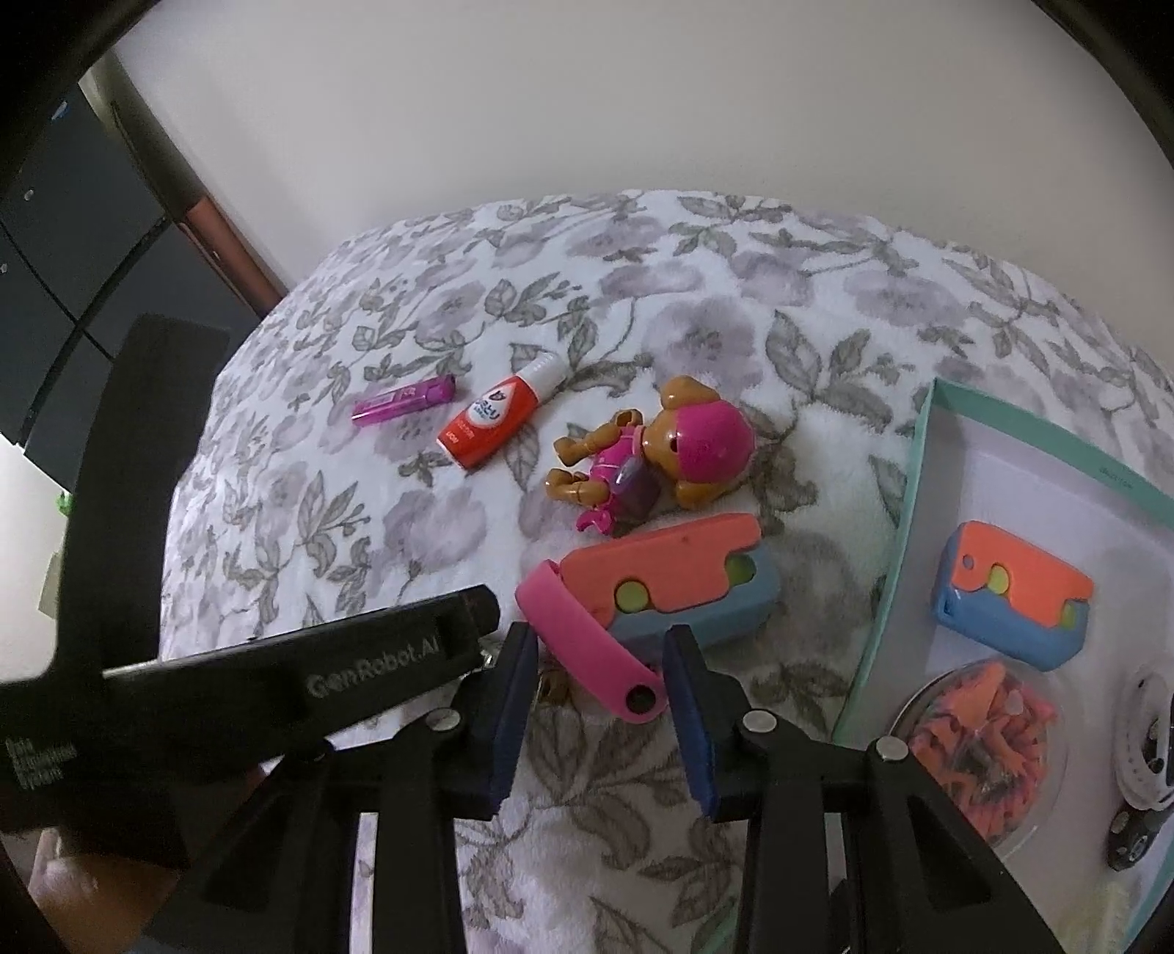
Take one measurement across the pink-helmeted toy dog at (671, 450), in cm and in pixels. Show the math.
Real size ≈ 7.1 cm
Opposite edges: (576, 502), (741, 414)
Apparent size = sqrt((741 - 576)^2 + (502 - 414)^2) = 187 px
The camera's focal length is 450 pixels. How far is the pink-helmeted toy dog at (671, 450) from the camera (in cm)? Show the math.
Depth = focal length * real size / apparent size = 450 * 7.1 / 187 = 17.1 cm
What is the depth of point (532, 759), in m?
0.151
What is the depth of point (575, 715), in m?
0.155
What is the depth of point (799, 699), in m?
0.135
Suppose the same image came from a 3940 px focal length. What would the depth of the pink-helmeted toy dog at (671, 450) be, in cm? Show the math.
Depth = focal length * real size / apparent size = 3940 * 7.1 / 187 = 149.6 cm
